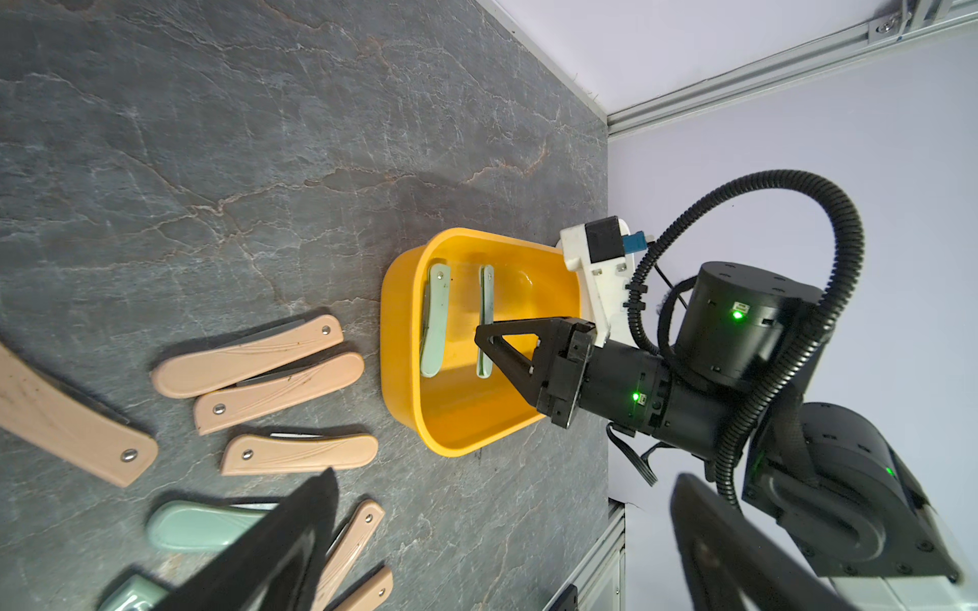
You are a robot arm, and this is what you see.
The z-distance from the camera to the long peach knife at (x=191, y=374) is 0.187 m.
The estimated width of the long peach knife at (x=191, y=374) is 0.022 m.
